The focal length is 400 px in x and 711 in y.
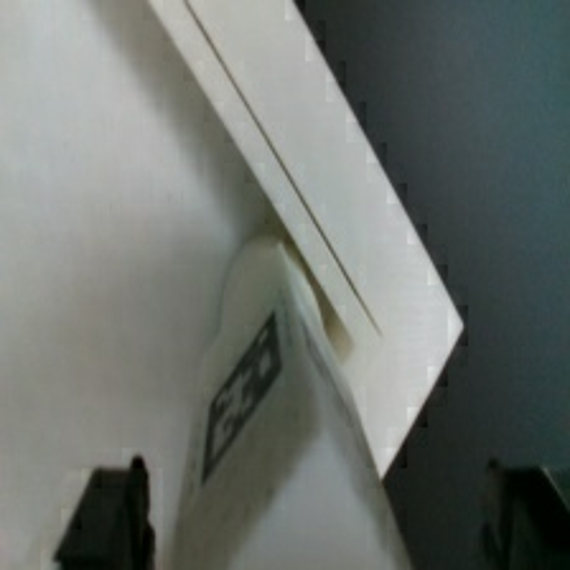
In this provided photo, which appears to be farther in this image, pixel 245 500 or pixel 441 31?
pixel 441 31

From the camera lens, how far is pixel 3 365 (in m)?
0.14

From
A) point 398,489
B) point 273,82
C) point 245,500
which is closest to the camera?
point 245,500

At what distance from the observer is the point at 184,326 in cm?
14.3

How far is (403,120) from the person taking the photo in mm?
150

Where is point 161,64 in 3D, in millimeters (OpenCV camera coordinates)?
(-41, -39, 131)

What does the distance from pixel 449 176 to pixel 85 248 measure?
0.434ft

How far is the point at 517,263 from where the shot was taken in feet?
0.54

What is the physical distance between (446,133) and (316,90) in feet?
0.21

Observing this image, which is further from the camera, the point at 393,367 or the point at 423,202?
the point at 423,202

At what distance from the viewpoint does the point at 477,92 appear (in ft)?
0.50

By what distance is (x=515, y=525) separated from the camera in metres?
0.07

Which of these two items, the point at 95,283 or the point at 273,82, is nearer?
the point at 273,82

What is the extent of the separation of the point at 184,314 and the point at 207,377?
0.04 metres

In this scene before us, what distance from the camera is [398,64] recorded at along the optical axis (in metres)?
0.15

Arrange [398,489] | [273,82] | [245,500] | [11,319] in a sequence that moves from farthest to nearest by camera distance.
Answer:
[398,489] > [11,319] > [273,82] > [245,500]

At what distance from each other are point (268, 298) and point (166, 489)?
0.07 metres

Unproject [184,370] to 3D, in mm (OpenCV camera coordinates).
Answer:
(-38, 18, 146)

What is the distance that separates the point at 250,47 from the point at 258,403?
6.0cm

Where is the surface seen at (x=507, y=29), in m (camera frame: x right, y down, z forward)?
(0.082, -0.053, 0.151)

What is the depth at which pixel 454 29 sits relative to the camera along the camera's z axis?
14.8cm

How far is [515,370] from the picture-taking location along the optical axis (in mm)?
171

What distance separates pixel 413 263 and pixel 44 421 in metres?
0.13
